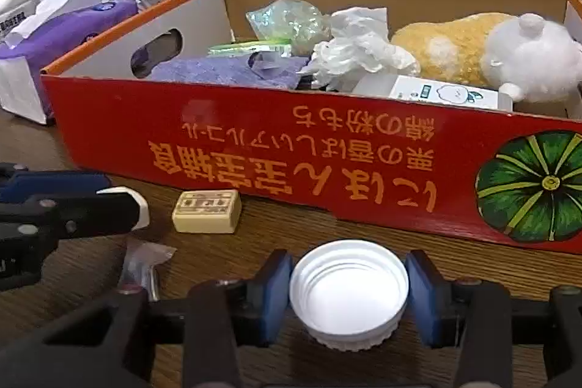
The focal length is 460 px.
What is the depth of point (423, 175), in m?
0.19
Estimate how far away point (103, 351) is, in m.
0.06
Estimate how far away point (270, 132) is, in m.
0.20
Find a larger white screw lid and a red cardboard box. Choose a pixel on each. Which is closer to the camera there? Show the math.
Larger white screw lid: pixel (349, 293), depth ≈ 12.6 cm
Red cardboard box: pixel (347, 165), depth ≈ 20.1 cm
Comparison: 12.6 < 20.1
Closer to the camera: larger white screw lid
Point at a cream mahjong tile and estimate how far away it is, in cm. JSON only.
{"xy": [207, 210], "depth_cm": 21.8}
